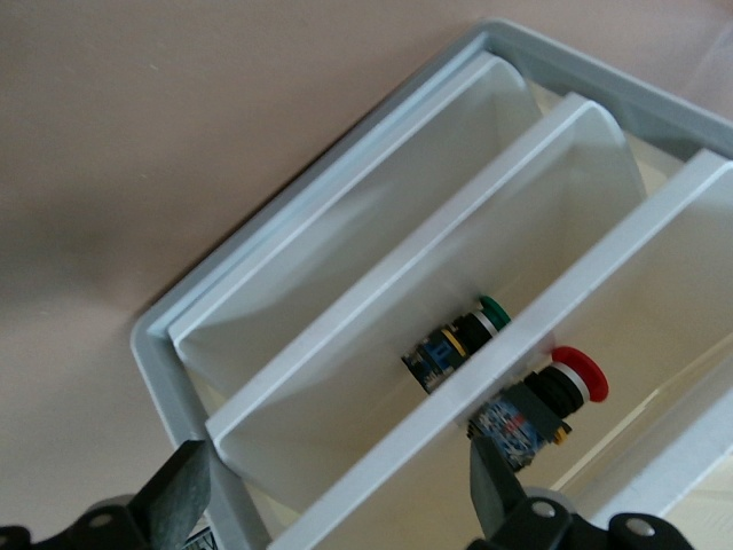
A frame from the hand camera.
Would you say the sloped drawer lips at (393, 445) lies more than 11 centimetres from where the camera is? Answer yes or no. Yes
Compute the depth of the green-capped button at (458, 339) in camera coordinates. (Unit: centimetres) 28.1 centimetres
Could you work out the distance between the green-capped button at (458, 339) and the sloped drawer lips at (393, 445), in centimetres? 11.4 centimetres
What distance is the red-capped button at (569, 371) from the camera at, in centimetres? 24.9 centimetres
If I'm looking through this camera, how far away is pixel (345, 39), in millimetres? 218 millimetres
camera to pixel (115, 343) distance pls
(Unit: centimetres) 26.6 centimetres
